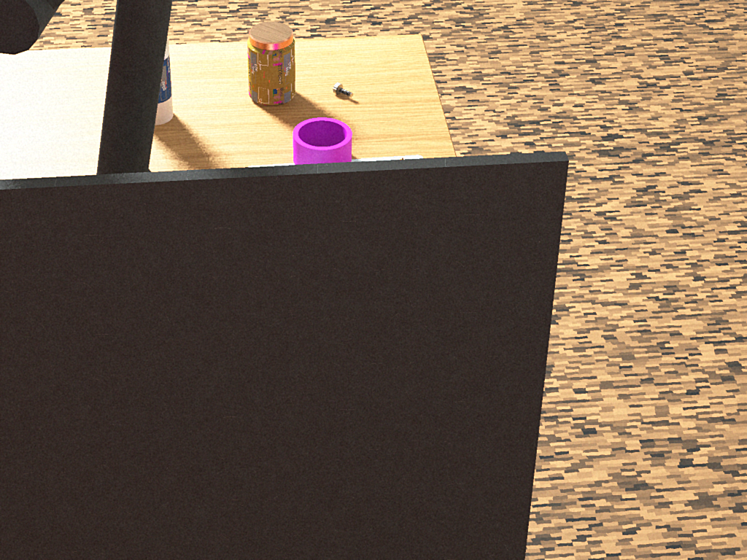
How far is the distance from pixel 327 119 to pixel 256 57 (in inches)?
6.64

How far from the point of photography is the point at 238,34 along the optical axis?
4666 mm

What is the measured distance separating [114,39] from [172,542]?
663mm

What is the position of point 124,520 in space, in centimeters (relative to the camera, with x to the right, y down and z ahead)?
(-32.5, 31.4, 219.8)

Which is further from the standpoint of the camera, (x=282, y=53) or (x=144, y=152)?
(x=282, y=53)

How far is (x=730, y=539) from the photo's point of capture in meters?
3.194

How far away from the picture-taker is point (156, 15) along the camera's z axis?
81.67 inches

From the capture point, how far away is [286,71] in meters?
2.725

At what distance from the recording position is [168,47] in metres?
2.649

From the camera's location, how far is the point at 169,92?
269.3cm

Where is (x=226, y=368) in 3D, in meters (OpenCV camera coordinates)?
(-0.180, 0.108, 2.059)

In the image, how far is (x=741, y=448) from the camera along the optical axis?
339.3cm

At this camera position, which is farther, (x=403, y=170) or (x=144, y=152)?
(x=144, y=152)

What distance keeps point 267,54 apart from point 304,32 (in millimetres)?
2015

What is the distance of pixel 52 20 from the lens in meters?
4.706

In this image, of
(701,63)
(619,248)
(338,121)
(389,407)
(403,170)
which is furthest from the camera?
(701,63)

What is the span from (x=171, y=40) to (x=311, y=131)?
2081 mm
